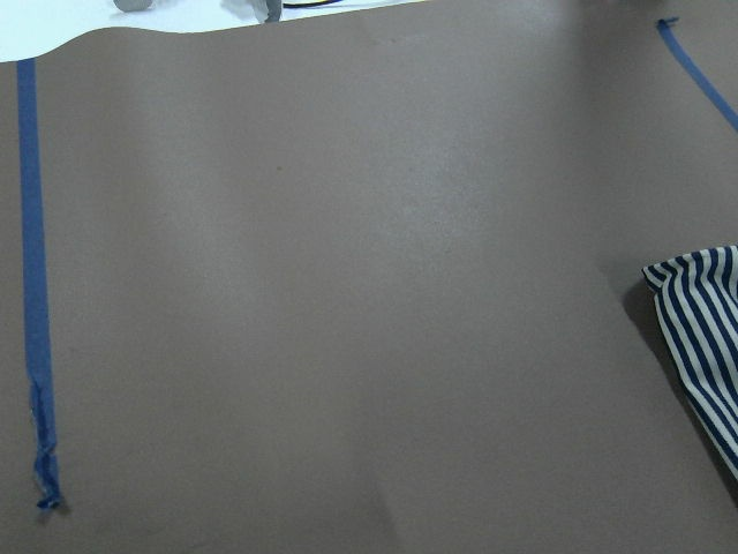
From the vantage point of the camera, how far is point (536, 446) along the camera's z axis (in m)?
0.23

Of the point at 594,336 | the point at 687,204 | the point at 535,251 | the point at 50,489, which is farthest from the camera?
the point at 687,204

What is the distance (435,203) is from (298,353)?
10.8 cm

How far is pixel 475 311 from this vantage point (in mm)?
253

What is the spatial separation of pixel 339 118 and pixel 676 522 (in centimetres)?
25.3

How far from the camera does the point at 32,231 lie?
0.839 feet

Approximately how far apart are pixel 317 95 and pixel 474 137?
9.4cm

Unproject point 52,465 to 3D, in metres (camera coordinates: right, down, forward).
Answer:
(-0.123, 0.072, 0.207)

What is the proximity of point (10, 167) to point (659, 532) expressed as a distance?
342 mm

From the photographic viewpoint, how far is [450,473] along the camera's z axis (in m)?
0.22

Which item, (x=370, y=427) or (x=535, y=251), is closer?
(x=370, y=427)

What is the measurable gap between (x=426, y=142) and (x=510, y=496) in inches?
7.38

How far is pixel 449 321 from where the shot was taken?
0.25 meters

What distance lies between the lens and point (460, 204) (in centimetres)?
28.2

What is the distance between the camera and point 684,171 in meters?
0.31

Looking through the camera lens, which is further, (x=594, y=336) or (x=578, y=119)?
(x=578, y=119)

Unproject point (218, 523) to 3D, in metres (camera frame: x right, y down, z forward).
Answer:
(-0.057, 0.092, 0.202)

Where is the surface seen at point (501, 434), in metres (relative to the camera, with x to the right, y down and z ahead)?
(0.055, 0.065, 0.226)

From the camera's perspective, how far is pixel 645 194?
0.29m

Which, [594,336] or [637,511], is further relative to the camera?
[594,336]

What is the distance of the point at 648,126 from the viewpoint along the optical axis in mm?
321

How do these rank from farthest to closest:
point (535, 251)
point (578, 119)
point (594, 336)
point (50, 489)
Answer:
point (578, 119) → point (535, 251) → point (594, 336) → point (50, 489)

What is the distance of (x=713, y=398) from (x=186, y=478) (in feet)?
0.75
